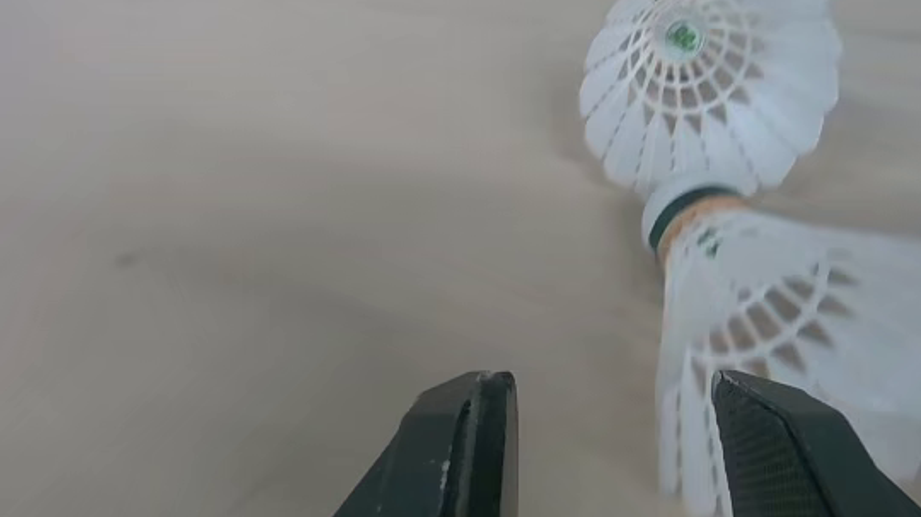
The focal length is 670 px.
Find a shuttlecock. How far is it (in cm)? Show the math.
Location: (710, 65)
Edge pixels: (586, 76), (837, 68)
Span in pixels = sqrt((837 - 586)**2 + (76 - 68)**2) = 251 px
Physical span ~ 6.6 cm
Distance from the camera = focal length * physical span / span in pixels = 670 * 6.6 / 251 = 17.6 cm
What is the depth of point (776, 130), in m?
0.173
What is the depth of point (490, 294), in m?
0.153
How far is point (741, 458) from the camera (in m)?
0.088
